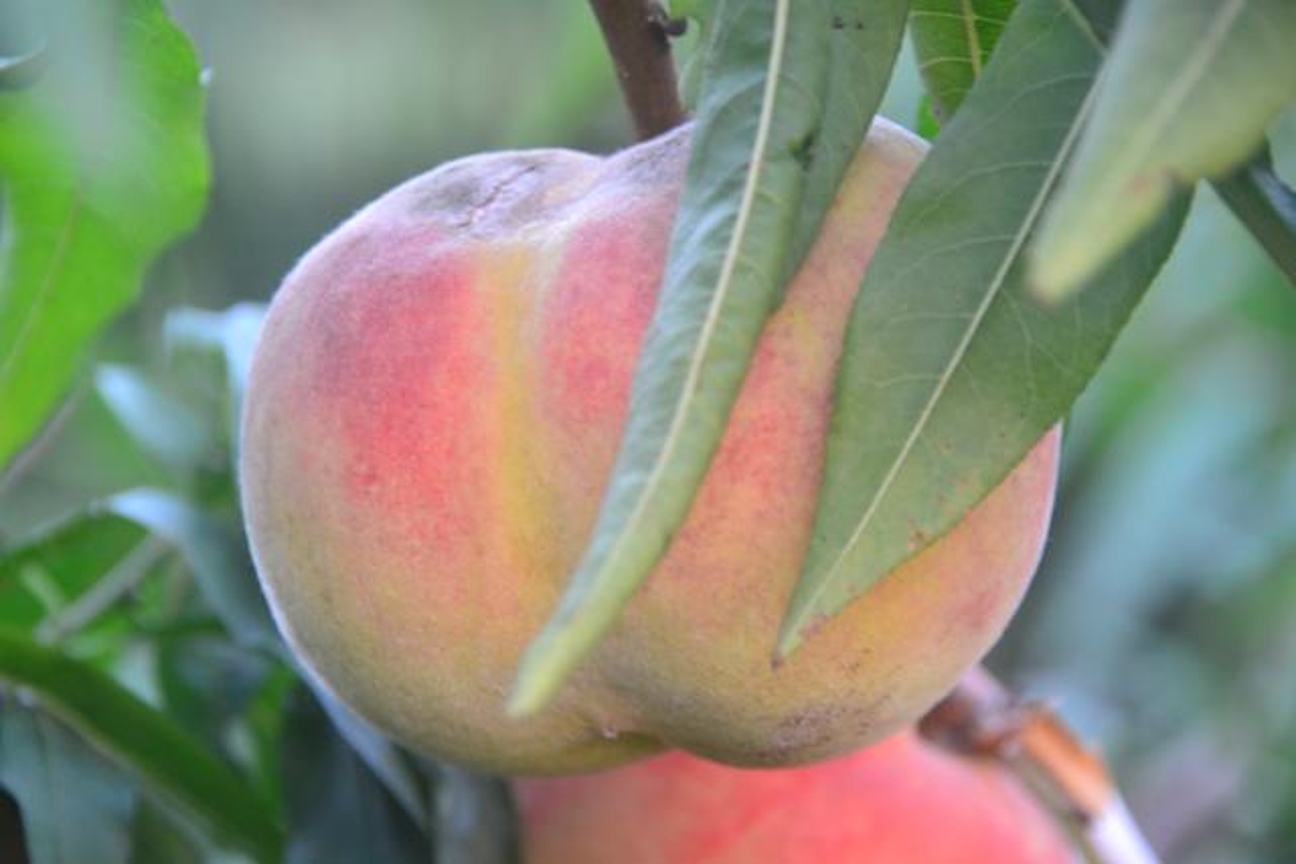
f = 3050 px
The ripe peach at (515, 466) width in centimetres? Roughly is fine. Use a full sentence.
Width-wise, the ripe peach at (515, 466) comes in at 8 cm.

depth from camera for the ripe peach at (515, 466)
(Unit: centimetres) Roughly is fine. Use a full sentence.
The distance between the lens and the ripe peach at (515, 466) is 31 cm.

